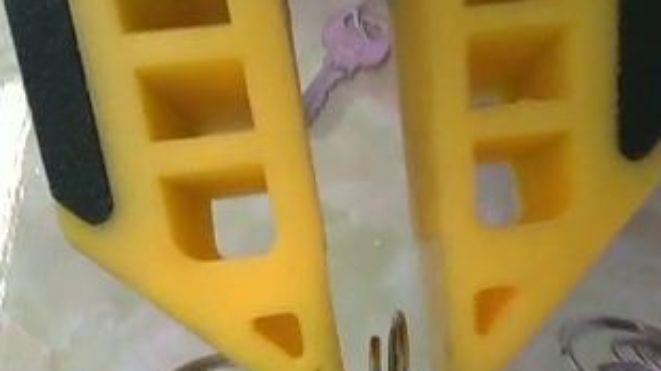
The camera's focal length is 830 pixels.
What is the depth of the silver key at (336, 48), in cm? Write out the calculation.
Actual size ~ 2.0 cm
Edges: (323, 33), (357, 74)
Apparent size = sqrt((357 - 323)**2 + (74 - 33)**2) = 53 px
Depth = focal length * actual size / apparent size = 830 * 2.0 / 53 = 31.3 cm
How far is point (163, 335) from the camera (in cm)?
25.7
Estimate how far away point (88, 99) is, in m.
0.083
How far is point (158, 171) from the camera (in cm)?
8.5
